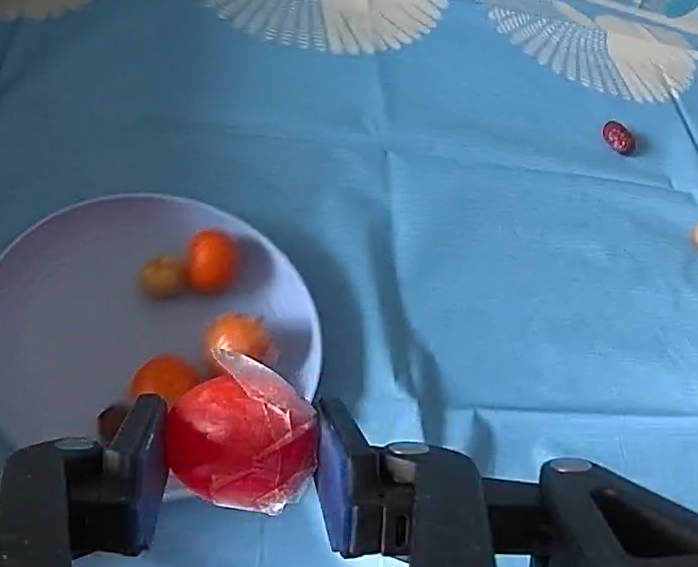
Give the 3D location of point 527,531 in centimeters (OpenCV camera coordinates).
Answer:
(2.6, 3.5, 9.9)

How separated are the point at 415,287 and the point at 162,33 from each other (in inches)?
11.68

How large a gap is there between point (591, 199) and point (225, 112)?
11.64 inches

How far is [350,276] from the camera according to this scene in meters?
0.48

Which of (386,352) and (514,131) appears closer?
(386,352)

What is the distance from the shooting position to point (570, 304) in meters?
0.51

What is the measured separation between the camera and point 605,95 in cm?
65.8

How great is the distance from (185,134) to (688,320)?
0.40 metres

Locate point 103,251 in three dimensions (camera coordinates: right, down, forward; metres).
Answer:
(-0.147, -0.019, 0.433)

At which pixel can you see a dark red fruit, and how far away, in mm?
(619, 136), 615 mm

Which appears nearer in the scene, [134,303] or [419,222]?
[134,303]

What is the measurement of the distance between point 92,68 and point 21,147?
98mm

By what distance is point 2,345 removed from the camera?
375 mm

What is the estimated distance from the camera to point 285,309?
1.435 feet

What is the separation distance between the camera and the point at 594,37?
27.80 inches

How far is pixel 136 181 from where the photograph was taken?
48.5 centimetres

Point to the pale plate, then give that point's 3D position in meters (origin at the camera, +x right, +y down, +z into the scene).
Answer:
(45, 305), at (-0.173, 0.014, 0.403)

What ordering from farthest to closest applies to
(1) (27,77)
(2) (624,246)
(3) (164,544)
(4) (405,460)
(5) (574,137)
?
(5) (574,137) > (2) (624,246) > (1) (27,77) > (3) (164,544) > (4) (405,460)

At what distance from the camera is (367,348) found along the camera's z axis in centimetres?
44.3
